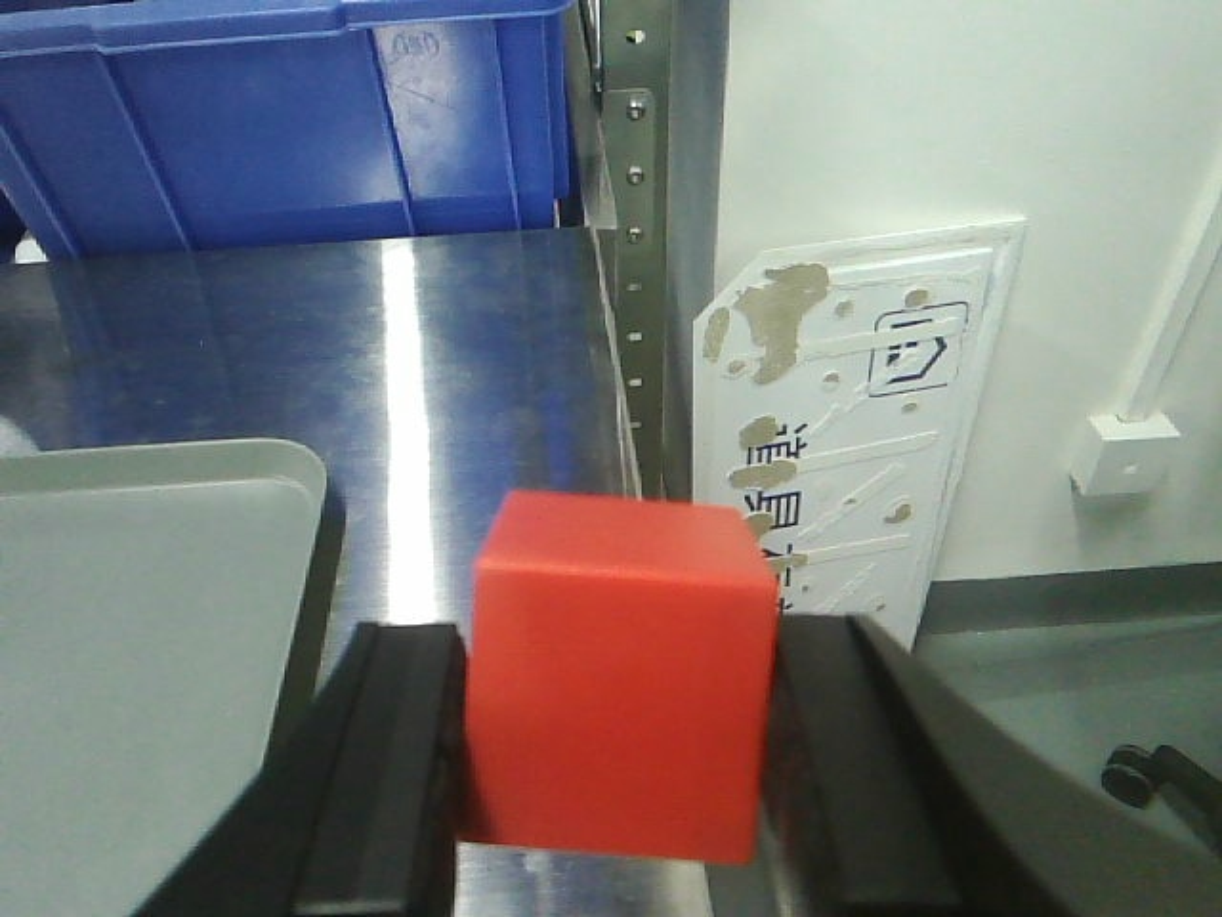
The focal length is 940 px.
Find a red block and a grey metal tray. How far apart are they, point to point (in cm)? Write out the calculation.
Red block: at (625, 635), depth ≈ 9.8 cm
Grey metal tray: at (155, 562), depth ≈ 36.7 cm
Offset across the image ≈ 18.0 cm
Depth offset = 36.7 - 9.8 = 26.9 cm
Straight-line distance = √(offset across the image² + depth offset²) = √(18.0² + 26.9²) = 32.4 cm
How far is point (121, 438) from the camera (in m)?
0.433
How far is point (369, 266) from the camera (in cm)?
54.5
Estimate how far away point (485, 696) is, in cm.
10.0
